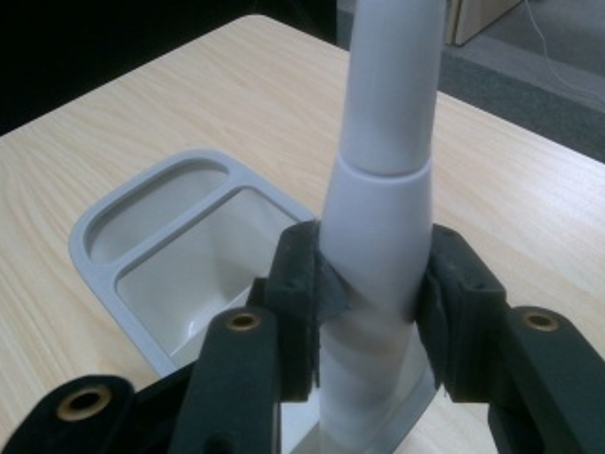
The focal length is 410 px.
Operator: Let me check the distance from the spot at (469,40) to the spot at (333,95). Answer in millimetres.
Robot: roughly 1434 millimetres
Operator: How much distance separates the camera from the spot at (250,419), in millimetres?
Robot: roughly 50 millimetres
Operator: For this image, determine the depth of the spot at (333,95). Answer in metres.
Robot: roughly 0.391 metres
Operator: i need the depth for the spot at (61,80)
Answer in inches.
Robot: roughly 27.4 inches
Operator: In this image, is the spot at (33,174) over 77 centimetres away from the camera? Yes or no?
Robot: no
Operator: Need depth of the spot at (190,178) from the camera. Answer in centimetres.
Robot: roughly 19.2 centimetres
